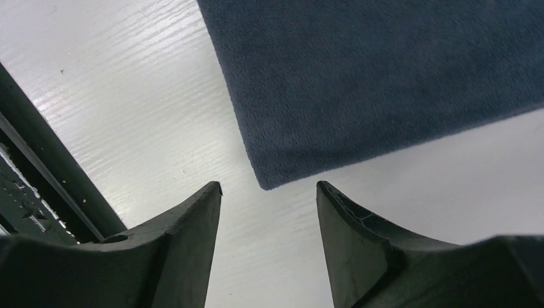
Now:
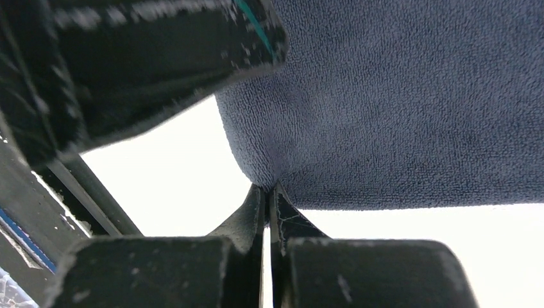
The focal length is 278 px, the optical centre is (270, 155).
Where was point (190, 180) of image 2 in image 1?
[127, 96]
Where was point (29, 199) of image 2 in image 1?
out of view
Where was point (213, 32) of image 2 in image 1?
moved
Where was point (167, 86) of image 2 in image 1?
moved
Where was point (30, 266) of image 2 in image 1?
out of view
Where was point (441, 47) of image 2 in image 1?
out of view
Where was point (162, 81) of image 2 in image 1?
moved
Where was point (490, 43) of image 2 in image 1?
out of view
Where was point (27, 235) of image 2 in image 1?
out of view
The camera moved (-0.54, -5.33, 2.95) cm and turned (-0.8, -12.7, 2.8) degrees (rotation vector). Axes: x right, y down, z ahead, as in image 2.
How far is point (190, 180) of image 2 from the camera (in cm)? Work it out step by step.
In image 1: (127, 96)
Lens distortion: small
Without the rotation = (127, 96) rotated by (0.8, 12.7, -2.8) degrees = (195, 102)
Parallax in y = 102 − 180 = -78 px
Pixels from centre = 102 − 155 = -53 px
Depth = (focal length × move down − pixels from centre × move ahead) ÷ parallax = (278 × (-5.33) − (-53) × 2.95) ÷ (-78) = (-1481.74 − (-156.35)) ÷ (-78) = -1325.39 ÷ (-78) = 17.0 cm
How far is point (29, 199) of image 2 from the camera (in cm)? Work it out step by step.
In image 1: out of view, so can't triangulate
Estimated depth ≈ 20.9 cm
